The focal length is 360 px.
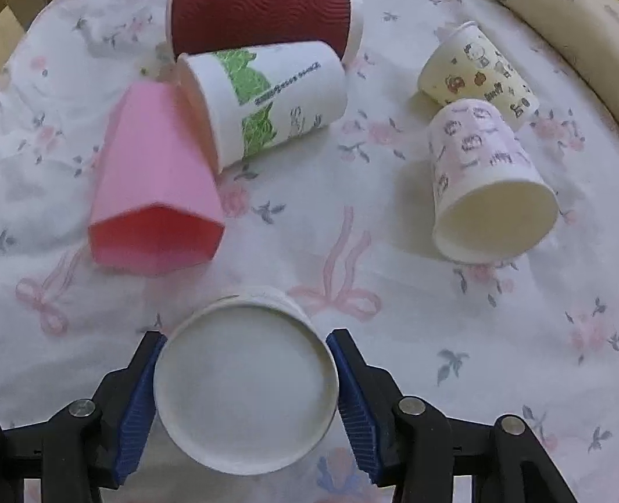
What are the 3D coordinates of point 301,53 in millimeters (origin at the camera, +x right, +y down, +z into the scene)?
(0, -106, 172)

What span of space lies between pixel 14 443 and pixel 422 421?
96 millimetres

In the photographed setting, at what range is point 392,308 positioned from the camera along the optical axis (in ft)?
0.59

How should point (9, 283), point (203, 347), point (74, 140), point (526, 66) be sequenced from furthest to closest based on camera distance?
point (526, 66)
point (74, 140)
point (9, 283)
point (203, 347)

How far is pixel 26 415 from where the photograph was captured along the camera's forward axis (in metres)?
0.14

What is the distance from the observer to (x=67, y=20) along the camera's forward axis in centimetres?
24.9

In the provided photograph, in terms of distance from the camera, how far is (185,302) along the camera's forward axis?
17.7 centimetres

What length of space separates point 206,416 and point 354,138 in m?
0.18

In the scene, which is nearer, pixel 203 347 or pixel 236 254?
pixel 203 347

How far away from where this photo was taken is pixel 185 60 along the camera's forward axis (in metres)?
0.15

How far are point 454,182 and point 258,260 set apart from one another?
10.7 centimetres

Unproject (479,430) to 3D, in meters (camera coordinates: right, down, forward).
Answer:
(0.046, 0.045, 0.076)

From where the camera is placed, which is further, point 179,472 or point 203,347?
point 179,472

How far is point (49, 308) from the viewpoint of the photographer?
164mm

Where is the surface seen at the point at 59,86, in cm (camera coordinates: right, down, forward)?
(-20.8, -14.5, 22.8)

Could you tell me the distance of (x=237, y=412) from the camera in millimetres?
88

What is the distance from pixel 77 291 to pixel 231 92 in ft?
0.45

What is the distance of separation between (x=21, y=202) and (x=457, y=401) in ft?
0.98

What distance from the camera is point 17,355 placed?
0.15m

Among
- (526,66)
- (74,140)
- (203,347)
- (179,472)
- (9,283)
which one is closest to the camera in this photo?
(203,347)

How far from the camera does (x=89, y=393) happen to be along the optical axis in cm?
15.2

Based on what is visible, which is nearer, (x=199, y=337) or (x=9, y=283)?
(x=199, y=337)

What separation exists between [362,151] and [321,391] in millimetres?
158
